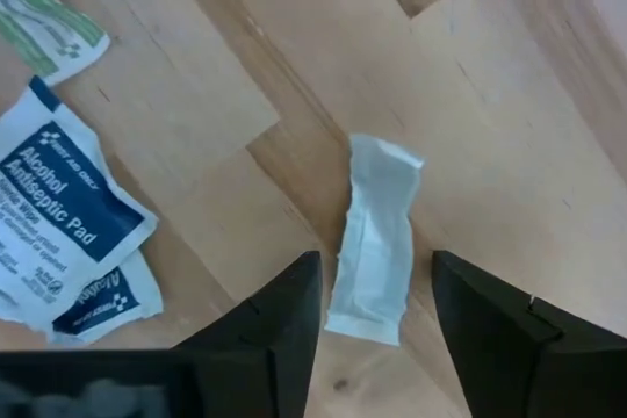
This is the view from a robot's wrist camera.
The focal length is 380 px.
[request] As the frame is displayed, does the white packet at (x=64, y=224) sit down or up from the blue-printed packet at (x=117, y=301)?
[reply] up
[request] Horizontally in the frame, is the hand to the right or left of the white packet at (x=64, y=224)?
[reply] right
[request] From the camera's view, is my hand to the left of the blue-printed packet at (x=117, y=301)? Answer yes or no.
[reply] no
